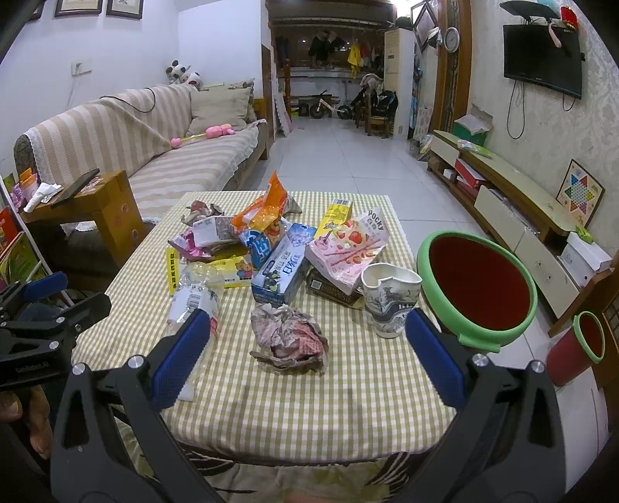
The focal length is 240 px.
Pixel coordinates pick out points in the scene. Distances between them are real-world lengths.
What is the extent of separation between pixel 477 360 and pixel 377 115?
3389 millimetres

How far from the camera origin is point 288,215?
0.49m

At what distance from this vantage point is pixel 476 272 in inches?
16.14

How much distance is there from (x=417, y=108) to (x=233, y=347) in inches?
137.96

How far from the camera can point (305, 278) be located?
13.94 inches

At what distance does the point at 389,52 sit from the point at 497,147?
2198mm

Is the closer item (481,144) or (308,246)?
(308,246)

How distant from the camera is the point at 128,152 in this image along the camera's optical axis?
905 millimetres

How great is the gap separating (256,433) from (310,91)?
16.385 ft

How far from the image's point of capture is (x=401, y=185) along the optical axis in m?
1.70

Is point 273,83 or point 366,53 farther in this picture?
point 366,53

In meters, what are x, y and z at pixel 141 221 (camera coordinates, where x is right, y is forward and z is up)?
(-0.400, 0.470, 0.050)

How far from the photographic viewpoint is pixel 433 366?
2.99 inches

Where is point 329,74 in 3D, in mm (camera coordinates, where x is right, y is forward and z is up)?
(429, 3761, 3253)

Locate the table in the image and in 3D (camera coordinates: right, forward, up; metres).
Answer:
(293, 410), at (-0.014, 0.201, -0.172)

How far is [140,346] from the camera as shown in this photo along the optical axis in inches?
9.50

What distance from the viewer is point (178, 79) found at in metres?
1.53

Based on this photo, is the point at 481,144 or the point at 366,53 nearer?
the point at 481,144
